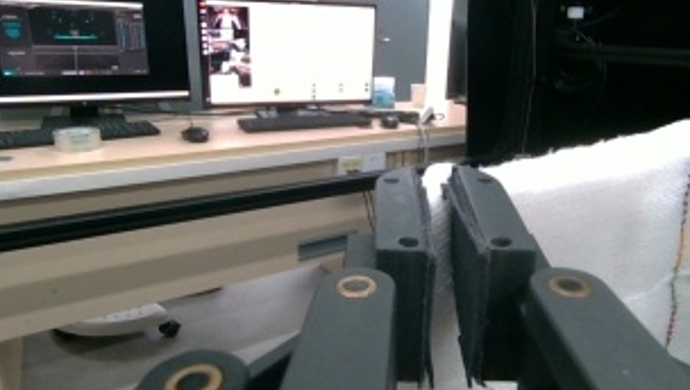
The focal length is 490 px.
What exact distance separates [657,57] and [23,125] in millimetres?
1728

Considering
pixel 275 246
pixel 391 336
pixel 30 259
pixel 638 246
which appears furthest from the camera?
pixel 275 246

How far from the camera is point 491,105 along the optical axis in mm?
1394

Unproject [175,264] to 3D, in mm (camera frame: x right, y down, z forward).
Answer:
(-461, 189, 1399)

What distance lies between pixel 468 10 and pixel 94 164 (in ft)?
3.338

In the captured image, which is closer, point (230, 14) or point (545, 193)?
point (545, 193)

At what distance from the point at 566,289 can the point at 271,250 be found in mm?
1487

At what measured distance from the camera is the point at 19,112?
5.020ft

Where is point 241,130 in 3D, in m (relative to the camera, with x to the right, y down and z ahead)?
(-0.316, -0.202, 1.555)

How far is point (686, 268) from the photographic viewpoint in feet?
0.508

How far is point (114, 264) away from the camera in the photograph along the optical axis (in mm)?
1324

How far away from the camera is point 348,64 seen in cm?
177.5

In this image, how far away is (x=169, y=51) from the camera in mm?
1576

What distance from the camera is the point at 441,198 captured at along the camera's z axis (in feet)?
0.348

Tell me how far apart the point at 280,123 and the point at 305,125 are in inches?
3.19

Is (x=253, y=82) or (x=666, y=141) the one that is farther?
(x=253, y=82)

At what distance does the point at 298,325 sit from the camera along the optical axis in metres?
1.845

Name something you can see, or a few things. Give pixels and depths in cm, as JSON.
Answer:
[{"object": "desk", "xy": [132, 150], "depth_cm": 131.2}]
